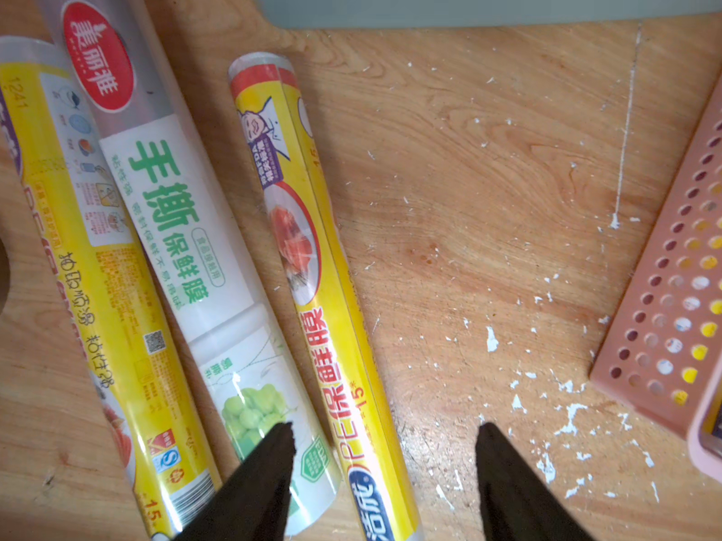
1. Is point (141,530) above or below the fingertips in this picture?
Below.
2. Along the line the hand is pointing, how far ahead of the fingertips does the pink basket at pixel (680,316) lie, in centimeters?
10.6 centimeters.
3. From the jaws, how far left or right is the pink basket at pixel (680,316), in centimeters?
Right: 20.3 centimeters.
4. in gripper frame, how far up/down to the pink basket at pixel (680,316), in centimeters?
Down: 3.5 centimeters.
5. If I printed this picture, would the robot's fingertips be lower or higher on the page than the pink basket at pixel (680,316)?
Lower.
